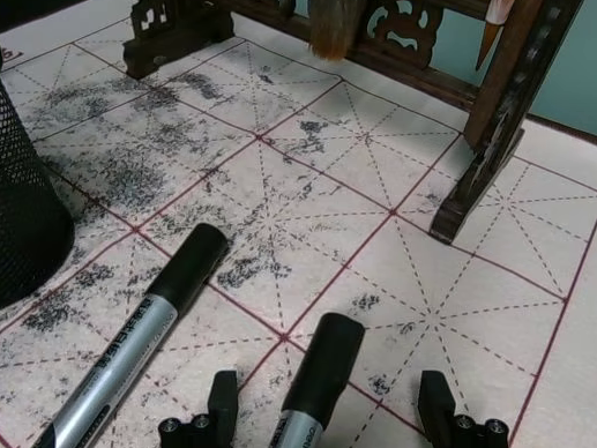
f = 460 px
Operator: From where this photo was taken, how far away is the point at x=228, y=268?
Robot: approximately 229 mm
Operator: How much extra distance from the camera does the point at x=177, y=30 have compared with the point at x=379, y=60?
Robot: approximately 89 mm
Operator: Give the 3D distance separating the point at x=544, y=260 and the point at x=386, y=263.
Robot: approximately 87 mm
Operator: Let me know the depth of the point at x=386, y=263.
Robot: approximately 235 mm
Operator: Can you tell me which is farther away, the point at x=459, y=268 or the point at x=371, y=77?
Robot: the point at x=371, y=77
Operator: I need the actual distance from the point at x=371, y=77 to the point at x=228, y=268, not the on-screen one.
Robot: approximately 212 mm
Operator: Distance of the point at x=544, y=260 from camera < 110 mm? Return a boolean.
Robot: false
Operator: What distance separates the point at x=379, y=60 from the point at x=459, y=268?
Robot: approximately 126 mm
